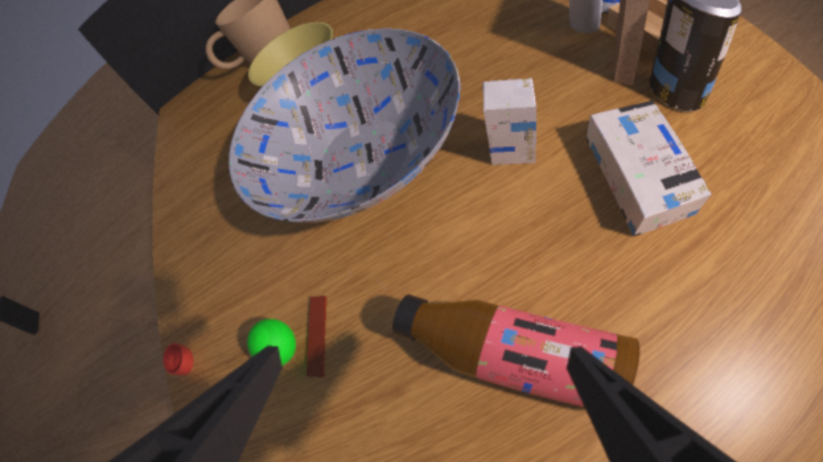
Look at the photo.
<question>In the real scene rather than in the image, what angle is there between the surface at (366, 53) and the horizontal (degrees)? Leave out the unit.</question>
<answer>55</answer>
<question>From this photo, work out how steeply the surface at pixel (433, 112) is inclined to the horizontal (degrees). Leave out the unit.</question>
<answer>46</answer>
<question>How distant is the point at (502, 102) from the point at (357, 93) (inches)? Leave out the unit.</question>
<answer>6.9</answer>
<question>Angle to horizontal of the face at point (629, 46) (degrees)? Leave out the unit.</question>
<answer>90</answer>
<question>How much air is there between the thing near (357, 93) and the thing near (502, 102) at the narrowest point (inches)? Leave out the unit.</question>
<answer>0.7</answer>
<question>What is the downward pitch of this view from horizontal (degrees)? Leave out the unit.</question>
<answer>60</answer>
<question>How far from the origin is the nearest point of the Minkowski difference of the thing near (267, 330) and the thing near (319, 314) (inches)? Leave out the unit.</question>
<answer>0.4</answer>
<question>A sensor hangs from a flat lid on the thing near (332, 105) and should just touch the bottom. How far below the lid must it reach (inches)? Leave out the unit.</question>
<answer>2.8</answer>
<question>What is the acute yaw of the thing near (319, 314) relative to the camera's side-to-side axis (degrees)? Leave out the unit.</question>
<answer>89</answer>
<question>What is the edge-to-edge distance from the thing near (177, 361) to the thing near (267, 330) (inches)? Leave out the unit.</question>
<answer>3.6</answer>
